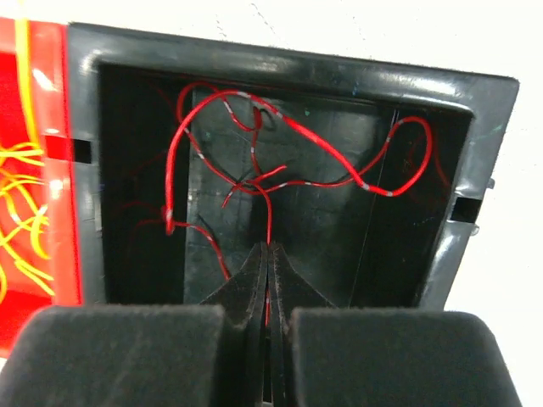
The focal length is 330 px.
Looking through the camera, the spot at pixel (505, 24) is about 14.4 centimetres away.
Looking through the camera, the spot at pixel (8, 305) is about 20.4 centimetres away.
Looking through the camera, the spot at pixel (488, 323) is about 18.8 centimetres away.
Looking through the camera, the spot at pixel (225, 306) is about 7.7 centimetres away.
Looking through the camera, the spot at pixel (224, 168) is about 17.6 centimetres away.
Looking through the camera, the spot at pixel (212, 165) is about 17.6 centimetres away.
